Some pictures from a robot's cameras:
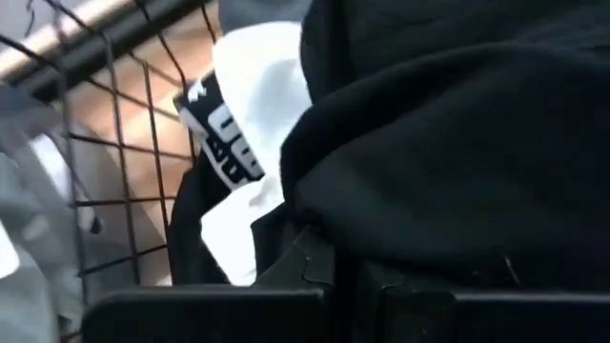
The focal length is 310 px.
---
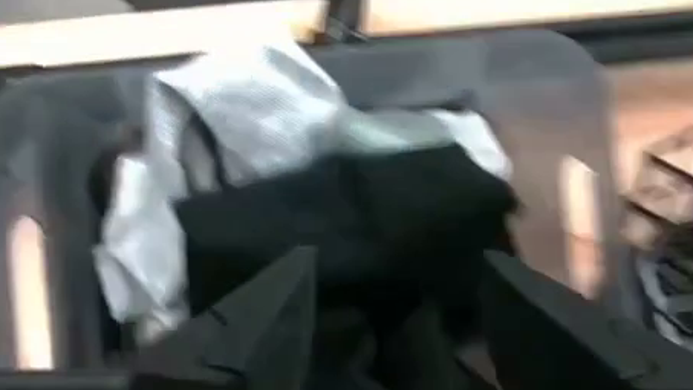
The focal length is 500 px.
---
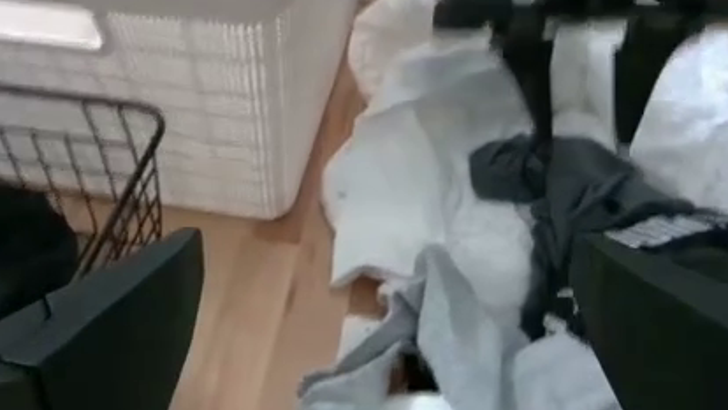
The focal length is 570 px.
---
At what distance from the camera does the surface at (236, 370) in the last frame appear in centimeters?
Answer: 37.4 centimetres
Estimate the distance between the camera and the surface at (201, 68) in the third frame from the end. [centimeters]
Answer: 20.4 centimetres
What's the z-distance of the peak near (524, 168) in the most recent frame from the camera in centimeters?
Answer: 41.4 centimetres
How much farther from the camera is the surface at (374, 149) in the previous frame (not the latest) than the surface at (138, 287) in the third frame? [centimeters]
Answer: 8.8 centimetres
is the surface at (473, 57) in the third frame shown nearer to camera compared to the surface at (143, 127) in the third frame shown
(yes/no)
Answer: No
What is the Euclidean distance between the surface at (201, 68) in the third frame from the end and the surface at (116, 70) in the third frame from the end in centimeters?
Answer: 5.5 centimetres
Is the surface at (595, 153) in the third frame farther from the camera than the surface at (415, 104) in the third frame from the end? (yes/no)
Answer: Yes
